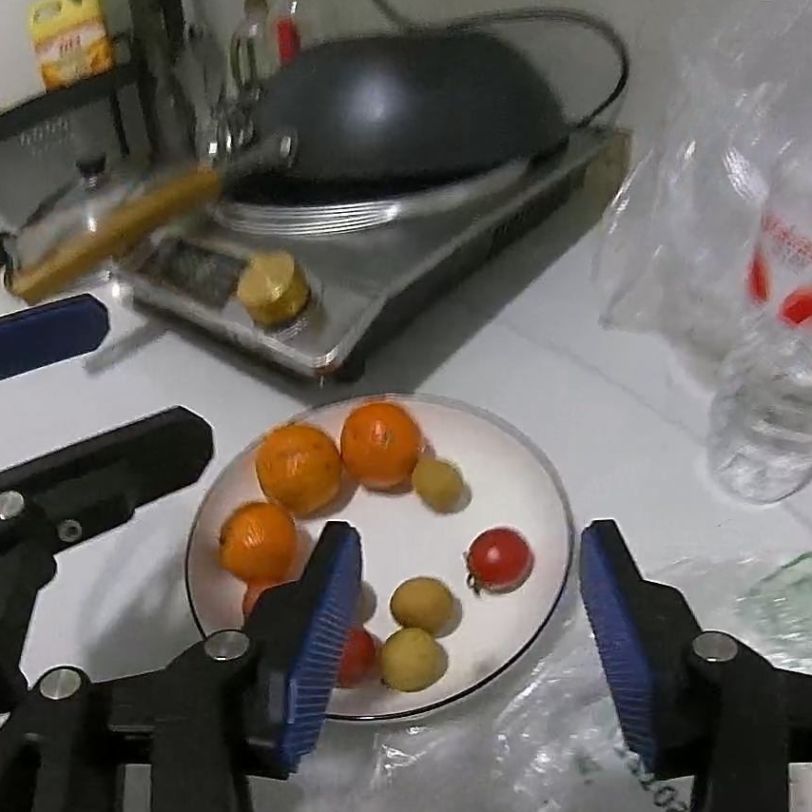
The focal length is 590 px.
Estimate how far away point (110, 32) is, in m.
0.787
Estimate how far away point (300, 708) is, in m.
0.072
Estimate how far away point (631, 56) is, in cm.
51.2
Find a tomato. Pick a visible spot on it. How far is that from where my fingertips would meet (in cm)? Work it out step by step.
Where the fingertips would meet: at (474, 540), depth ≈ 12.9 cm
Tomato: at (501, 558), depth ≈ 23.7 cm
Forward = object depth - fingertip depth = 23.7 - 12.9 = 10.8 cm
Right of the fingertips ≈ 1.2 cm
Down from the fingertips ≈ 3.8 cm
Total distance = √(forward² + right² + down²) = √(10.8² + 1.2² + 3.8²) = 11.5 cm
